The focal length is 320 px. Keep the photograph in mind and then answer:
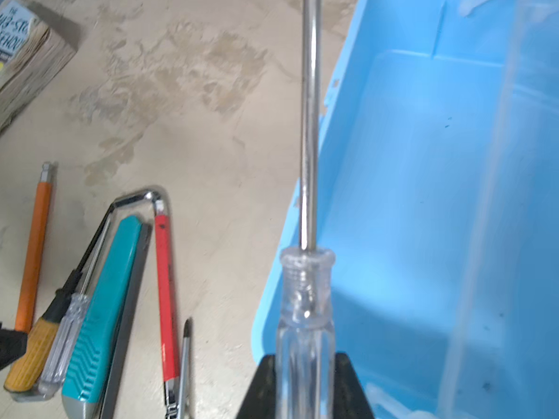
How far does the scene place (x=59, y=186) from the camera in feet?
1.154

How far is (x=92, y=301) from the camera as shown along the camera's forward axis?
0.293 m

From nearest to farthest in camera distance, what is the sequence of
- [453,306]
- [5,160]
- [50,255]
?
[453,306], [50,255], [5,160]

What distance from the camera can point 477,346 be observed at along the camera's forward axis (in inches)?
8.27

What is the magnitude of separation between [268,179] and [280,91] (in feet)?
0.276

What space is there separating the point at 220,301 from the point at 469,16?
28.2 centimetres

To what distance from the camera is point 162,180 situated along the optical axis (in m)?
0.318

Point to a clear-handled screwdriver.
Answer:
[307, 309]

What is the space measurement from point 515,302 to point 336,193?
0.476 ft

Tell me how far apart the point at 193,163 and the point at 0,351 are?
0.603 feet

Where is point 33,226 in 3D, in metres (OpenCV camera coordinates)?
(-0.241, 0.015, 0.336)

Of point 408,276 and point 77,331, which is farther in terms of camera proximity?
point 77,331

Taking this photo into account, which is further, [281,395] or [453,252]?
[453,252]

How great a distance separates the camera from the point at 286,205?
27.5cm

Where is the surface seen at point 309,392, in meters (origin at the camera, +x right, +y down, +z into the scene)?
(0.008, 0.045, 0.087)

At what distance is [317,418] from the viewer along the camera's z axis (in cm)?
8.5

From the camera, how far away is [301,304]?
0.293 feet

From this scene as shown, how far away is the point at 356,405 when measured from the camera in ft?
0.241
